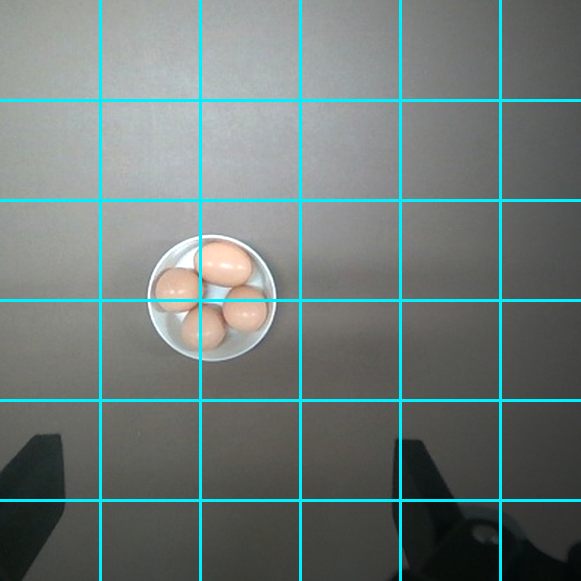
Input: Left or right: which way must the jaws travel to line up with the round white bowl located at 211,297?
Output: left
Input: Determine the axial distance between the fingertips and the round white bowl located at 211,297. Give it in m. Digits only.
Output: 0.392
